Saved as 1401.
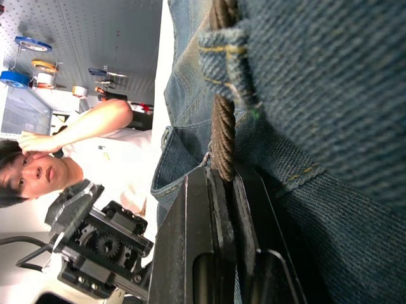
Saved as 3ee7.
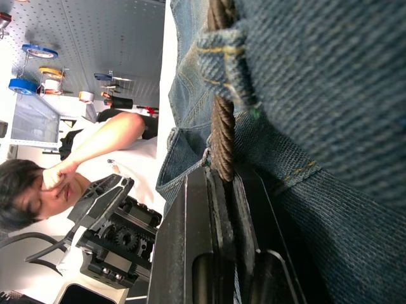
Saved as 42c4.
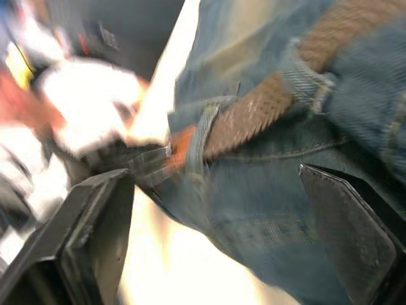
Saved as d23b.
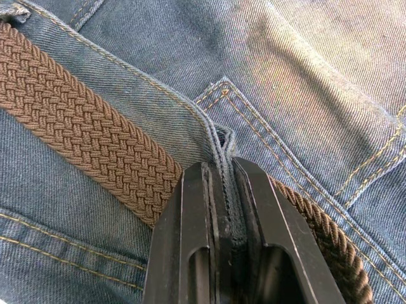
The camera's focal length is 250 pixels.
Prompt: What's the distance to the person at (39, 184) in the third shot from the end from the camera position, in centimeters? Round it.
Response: approx. 72 centimetres

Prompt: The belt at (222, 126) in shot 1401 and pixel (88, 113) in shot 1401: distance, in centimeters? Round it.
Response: approx. 83 centimetres

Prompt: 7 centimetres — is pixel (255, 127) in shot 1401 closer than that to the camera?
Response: no

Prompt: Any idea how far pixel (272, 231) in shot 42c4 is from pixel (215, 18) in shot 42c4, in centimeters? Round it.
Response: approx. 28 centimetres

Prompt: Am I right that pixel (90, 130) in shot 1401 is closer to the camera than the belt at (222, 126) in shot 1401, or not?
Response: no

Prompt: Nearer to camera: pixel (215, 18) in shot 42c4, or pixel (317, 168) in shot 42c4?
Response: pixel (317, 168) in shot 42c4

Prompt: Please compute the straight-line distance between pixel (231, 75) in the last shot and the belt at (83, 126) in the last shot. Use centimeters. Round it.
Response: approx. 8 centimetres

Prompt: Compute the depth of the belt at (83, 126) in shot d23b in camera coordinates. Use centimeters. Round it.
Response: approx. 10 centimetres

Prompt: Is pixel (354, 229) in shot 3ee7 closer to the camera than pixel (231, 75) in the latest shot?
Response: yes

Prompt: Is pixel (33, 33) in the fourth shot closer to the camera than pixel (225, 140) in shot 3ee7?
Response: no

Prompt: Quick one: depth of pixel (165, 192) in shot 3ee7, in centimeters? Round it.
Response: approx. 15 centimetres

